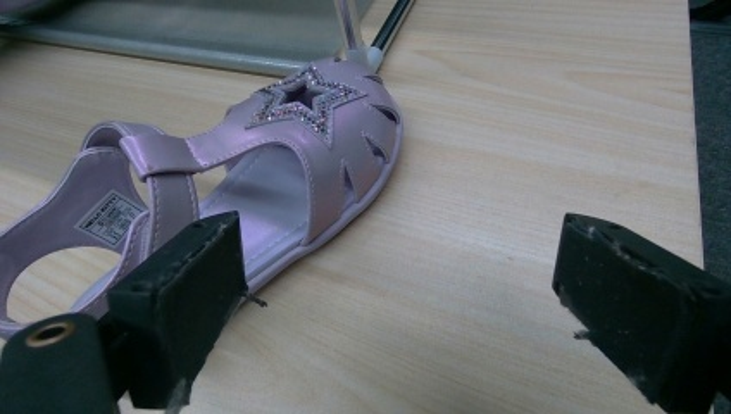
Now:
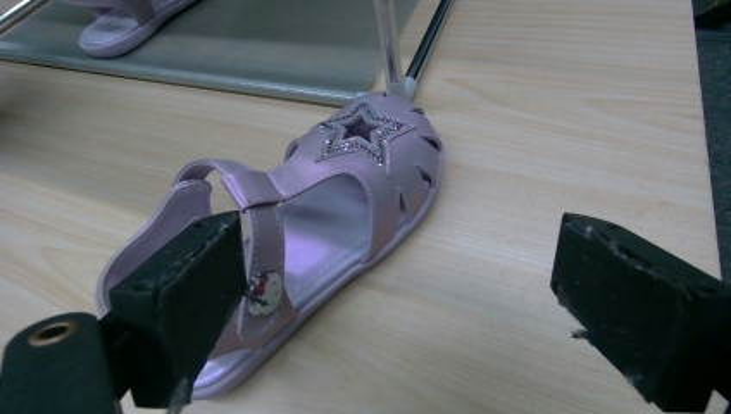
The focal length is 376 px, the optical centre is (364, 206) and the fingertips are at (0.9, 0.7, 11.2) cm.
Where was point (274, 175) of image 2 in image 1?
[195, 142]
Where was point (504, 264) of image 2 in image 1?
[463, 250]
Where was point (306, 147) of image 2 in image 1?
[239, 113]
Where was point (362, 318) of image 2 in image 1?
[301, 307]
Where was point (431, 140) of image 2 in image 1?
[386, 110]
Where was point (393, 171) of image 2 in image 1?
[336, 142]
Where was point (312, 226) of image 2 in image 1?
[252, 205]
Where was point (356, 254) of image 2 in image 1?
[296, 236]
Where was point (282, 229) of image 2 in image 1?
[196, 202]
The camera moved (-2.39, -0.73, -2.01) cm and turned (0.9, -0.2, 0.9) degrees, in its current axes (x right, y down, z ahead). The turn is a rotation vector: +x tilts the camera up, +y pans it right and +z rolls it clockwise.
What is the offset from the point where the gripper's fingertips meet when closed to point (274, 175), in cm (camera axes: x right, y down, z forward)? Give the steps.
In image 1: (195, 142)
Lens distortion: small
Corrected for the turn = (195, 142) rotated by (-0.9, 0.2, -0.9) degrees = (196, 151)
Disparity in x = 196 - 274 = -78 px
Pixels from centre = 196 - 364 = -168 px
Depth = (focal length * move right - pixels from centre * move ahead) / disparity = (376 * (-2.39) - (-168) * (-2.01)) / (-78) = (-898.64 - 337.68) / (-78) = -1236.32 / (-78) = 15.9 cm
Right of the camera = (x - centre x) * depth / focal length = (274 - 364) * 15.9 / 376 = -3.8 cm
Down from the camera = (y - centre y) * depth / focal length = (175 - 206) * 15.9 / 376 = -1.3 cm
Offset = (right, down, depth) - fingertips = (-3.8, -1.3, 15.9) - (0.9, 0.7, 11.2) = (-4.7, -2.0, 4.7) cm
Is that point where the fingertips would close? no
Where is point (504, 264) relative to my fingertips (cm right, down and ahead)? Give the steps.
In image 1: (463, 250)
Lens distortion: small
Corrected for the turn = (463, 250) rotated by (-0.9, 0.2, -0.9) degrees = (465, 254)
Disparity in x = 465 - 504 = -39 px
Pixels from centre = 465 - 364 = 101 px
Depth = (focal length * move right - pixels from centre * move ahead) / disparity = (376 * (-2.39) - 101 * (-2.01)) / (-39) = (-898.64 - (-203.01)) / (-39) = -695.63 / (-39) = 17.8 cm
Right of the camera = (x - centre x) * depth / focal length = (504 - 364) * 17.8 / 376 = 6.6 cm
Down from the camera = (y - centre y) * depth / focal length = (264 - 206) * 17.8 / 376 = 2.7 cm
Offset = (right, down, depth) - fingertips = (6.6, 2.7, 17.8) - (0.9, 0.7, 11.2) = (5.7, 2.0, 6.6) cm
Is that point where the fingertips would close? no
